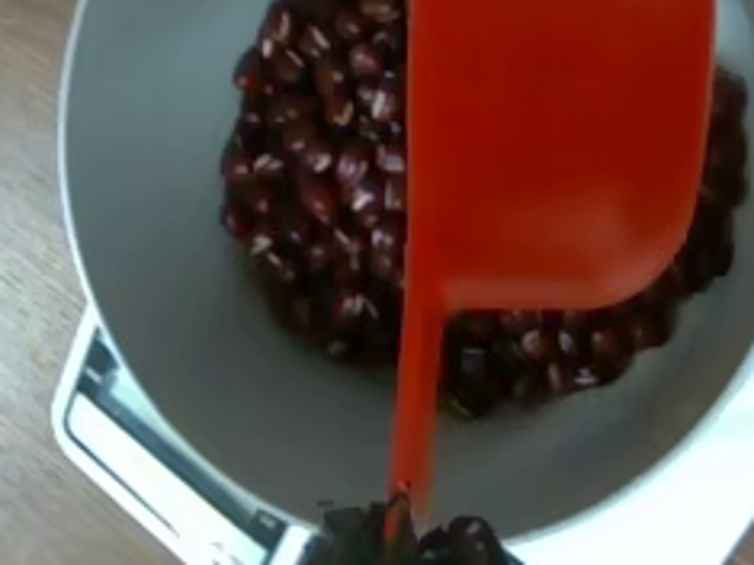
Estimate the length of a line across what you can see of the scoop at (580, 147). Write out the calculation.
Actual size ≈ 2.8 cm
Edge pixels: (407, 141), (699, 152)
Size in pixels = √((699 - 407)² + (152 - 141)²) = 292 px
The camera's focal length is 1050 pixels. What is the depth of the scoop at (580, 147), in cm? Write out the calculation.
Depth = focal length × actual size / size in pixels = 1050 × 2.8 / 292 = 10.1 cm
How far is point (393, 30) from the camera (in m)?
0.186
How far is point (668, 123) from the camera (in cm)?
9.9
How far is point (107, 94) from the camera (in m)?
0.178
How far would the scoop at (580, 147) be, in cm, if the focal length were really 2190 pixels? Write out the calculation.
Depth = focal length × actual size / size in pixels = 2190 × 2.8 / 292 = 21.0 cm
